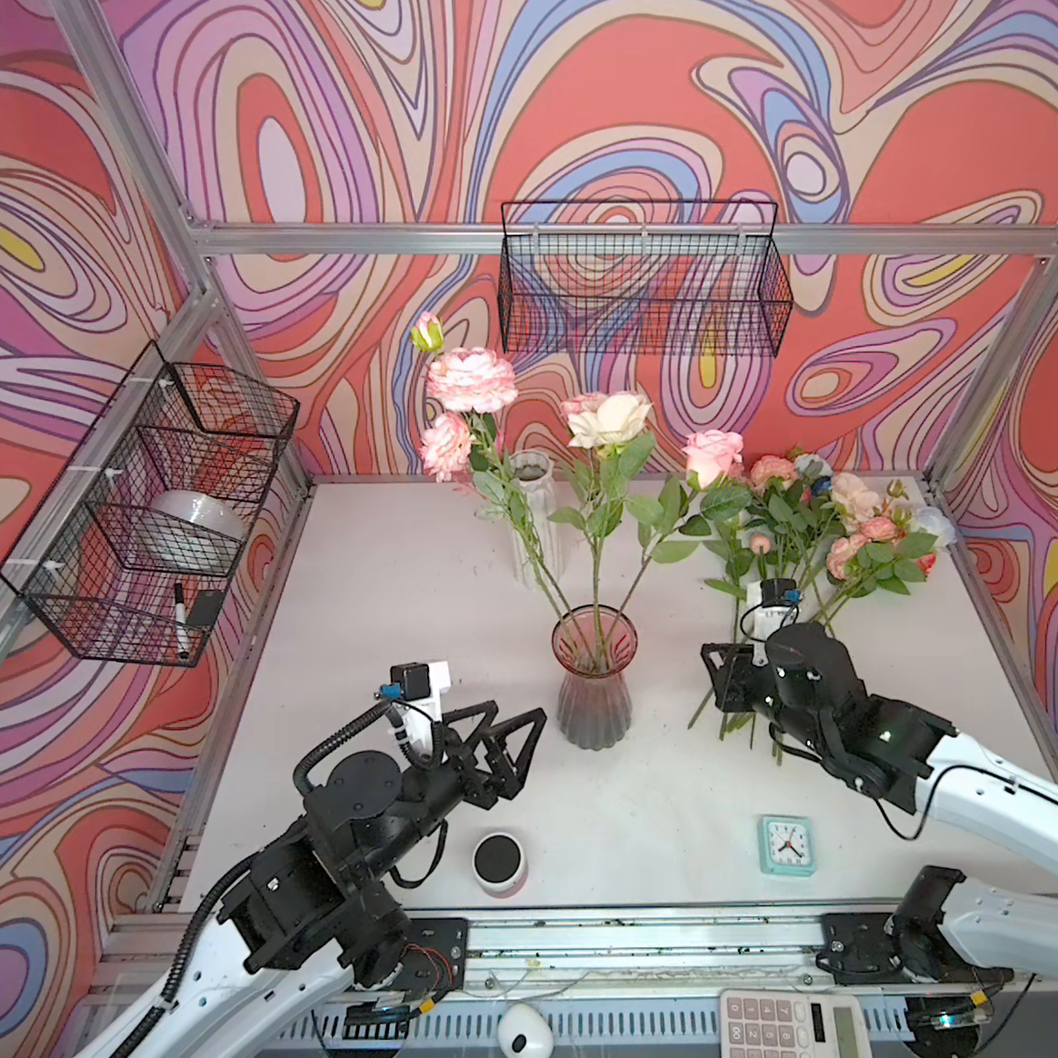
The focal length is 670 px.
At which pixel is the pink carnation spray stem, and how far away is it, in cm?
(464, 385), 57.9 cm
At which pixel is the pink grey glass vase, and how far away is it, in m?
(593, 645), 0.808 m
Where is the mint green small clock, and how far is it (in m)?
(787, 843), 0.806 m
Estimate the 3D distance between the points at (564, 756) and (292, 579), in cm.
54.5
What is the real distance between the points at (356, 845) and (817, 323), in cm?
96.3
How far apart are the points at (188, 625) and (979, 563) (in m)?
1.214
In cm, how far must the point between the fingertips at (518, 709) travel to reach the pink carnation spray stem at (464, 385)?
33.3
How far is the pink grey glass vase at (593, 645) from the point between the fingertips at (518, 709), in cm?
14.6
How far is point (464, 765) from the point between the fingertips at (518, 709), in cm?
11.2
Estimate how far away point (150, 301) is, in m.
0.857
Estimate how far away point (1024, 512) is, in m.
1.037
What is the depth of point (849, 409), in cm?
118.4
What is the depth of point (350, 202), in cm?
90.5
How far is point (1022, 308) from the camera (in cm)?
101.7
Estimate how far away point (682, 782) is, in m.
0.884
